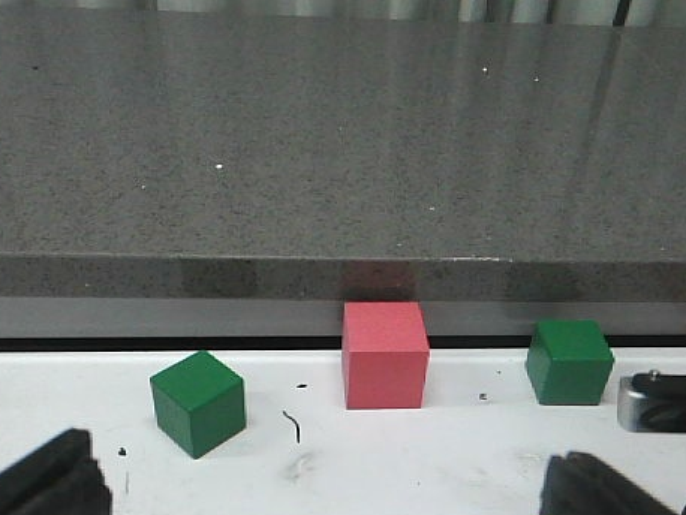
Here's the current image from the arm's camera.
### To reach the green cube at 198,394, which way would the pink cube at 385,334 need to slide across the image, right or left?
Left.

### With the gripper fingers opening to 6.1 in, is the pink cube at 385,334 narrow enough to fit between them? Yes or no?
Yes.

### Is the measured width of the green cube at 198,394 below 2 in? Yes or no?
No.

